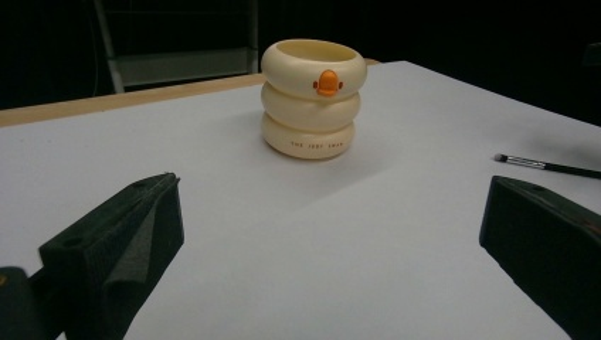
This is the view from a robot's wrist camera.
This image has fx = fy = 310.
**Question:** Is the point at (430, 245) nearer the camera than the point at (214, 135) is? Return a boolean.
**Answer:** true

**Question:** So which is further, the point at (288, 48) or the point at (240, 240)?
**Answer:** the point at (288, 48)

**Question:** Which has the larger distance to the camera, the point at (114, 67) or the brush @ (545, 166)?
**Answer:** the point at (114, 67)

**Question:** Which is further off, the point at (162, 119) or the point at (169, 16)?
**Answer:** the point at (169, 16)

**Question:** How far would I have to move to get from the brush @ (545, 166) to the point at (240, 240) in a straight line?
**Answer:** 13.7 inches

